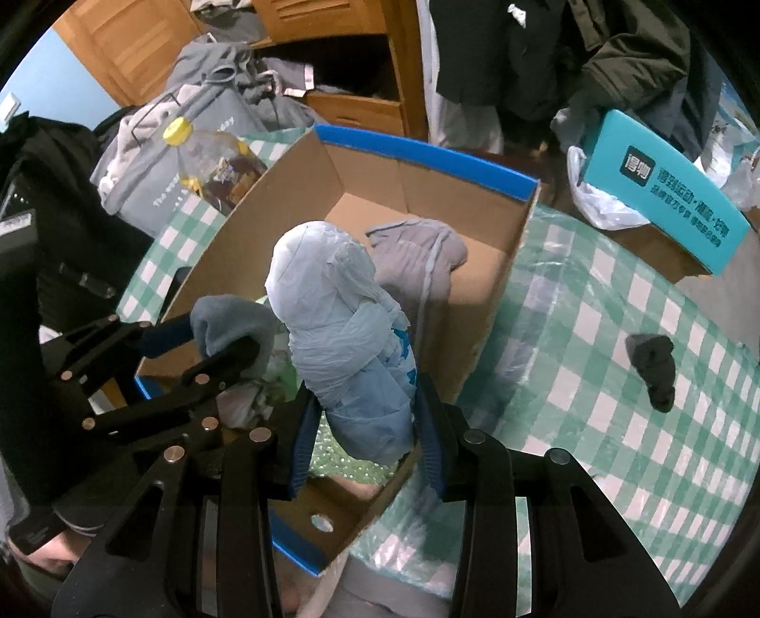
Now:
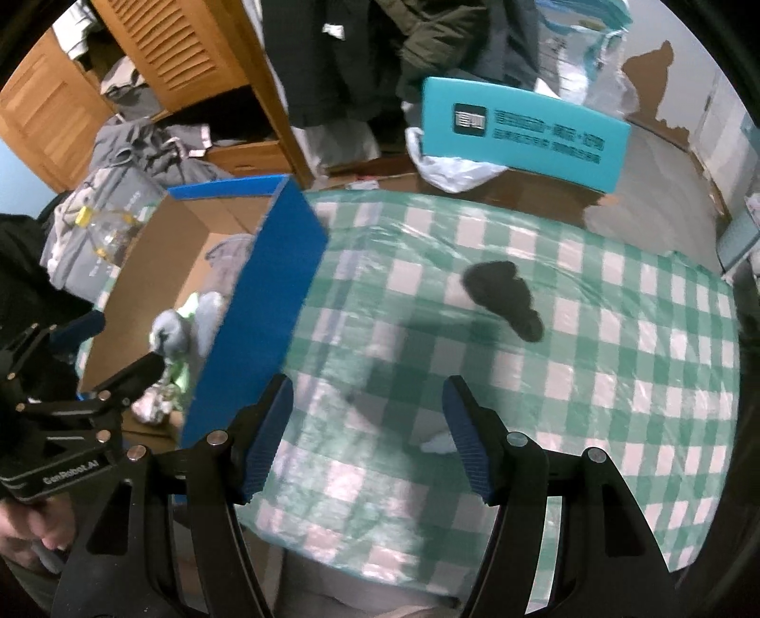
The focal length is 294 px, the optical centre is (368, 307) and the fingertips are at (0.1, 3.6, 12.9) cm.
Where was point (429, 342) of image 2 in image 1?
[593, 395]
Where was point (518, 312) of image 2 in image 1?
[663, 386]
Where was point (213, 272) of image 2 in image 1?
[384, 258]
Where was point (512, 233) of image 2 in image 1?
[666, 304]
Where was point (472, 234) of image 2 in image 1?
[639, 295]
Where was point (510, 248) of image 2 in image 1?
[662, 318]
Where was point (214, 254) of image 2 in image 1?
[387, 233]
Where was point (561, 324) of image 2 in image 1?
[677, 399]
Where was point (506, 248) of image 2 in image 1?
[659, 318]
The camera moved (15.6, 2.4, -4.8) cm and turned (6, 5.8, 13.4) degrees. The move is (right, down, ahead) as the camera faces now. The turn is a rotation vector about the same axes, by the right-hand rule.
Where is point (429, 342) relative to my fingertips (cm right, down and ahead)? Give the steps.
Same point in image 1: (593, 395)
Lens distortion: too large to triangulate
Depth by eye ≈ 27.5 cm
Right of the camera ≈ 5.8 cm
Down from the camera ≈ 3.4 cm
Offset = (right, down, depth) − fingertips = (5.8, 3.4, 27.5) − (0.1, 3.6, 12.9) = (5.7, -0.2, 14.6) cm
If I closed now, would that point be between the fingertips? no
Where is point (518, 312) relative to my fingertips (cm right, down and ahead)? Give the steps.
Same point in image 1: (663, 386)
Lens distortion: too large to triangulate
Depth by eye ≈ 23.8 cm
Right of the camera ≈ 13.4 cm
Down from the camera ≈ 0.4 cm
Offset = (right, down, depth) − fingertips = (13.4, 0.4, 23.8) − (0.1, 3.6, 12.9) = (13.3, -3.2, 10.9) cm
If I closed now, would that point be between the fingertips? no
